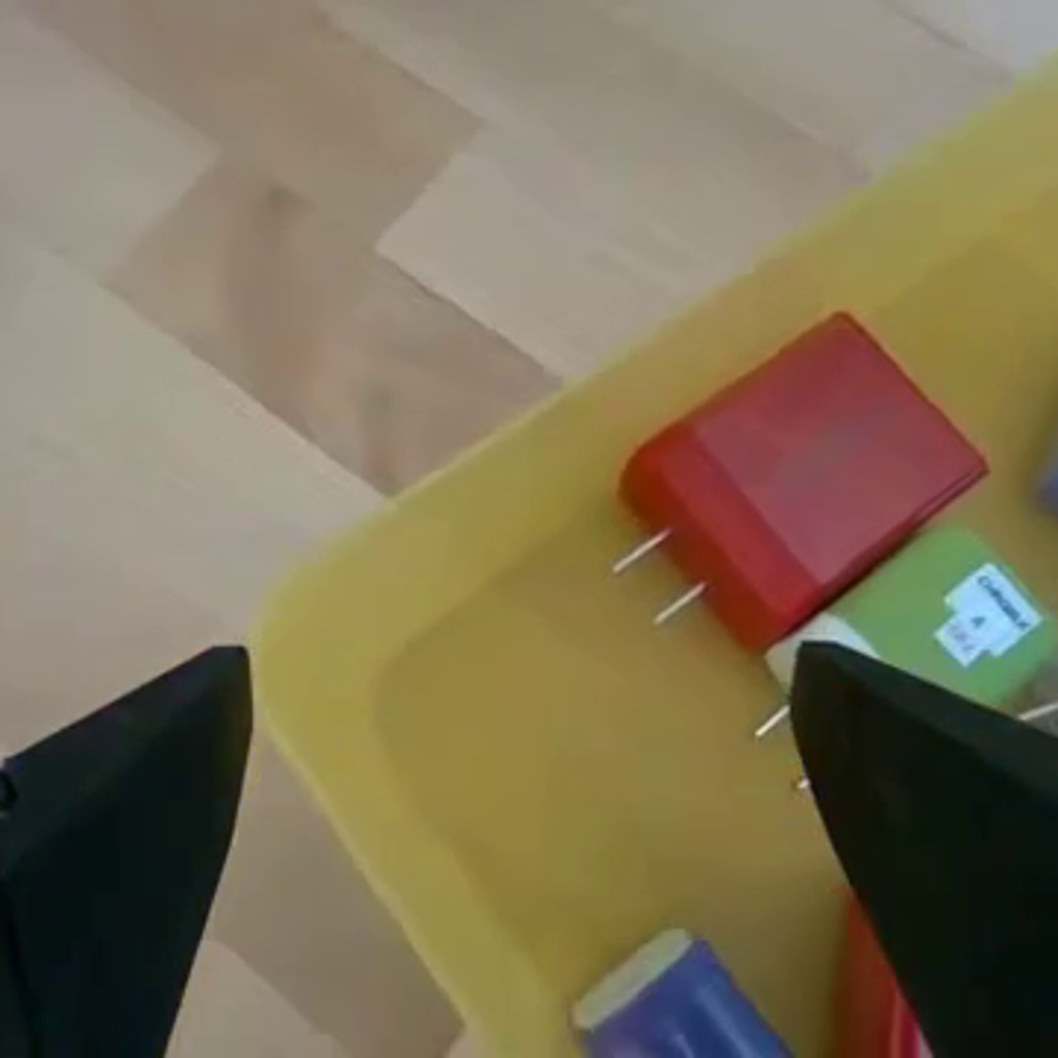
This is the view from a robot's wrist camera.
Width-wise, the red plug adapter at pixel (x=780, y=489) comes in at 59 millimeters.
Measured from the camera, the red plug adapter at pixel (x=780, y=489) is 183 millimeters away.
